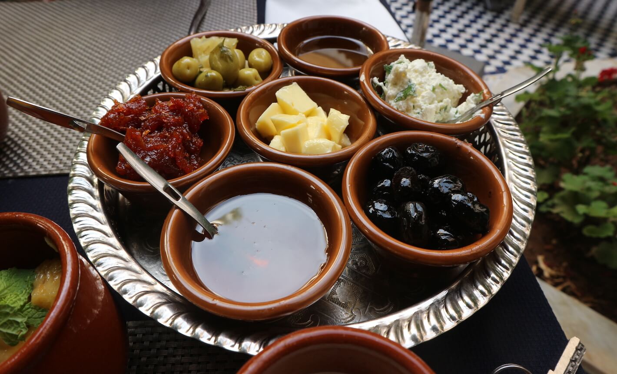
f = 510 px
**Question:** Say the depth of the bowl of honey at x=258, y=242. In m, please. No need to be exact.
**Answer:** 0.31

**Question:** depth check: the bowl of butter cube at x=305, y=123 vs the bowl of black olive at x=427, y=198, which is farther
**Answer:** bowl of butter cube

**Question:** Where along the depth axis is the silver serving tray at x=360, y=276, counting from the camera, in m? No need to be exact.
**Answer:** 0.32

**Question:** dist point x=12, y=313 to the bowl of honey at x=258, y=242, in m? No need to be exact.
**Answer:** 0.13

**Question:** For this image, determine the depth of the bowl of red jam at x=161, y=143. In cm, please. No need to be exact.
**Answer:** 33

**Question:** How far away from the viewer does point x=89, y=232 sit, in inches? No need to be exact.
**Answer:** 12

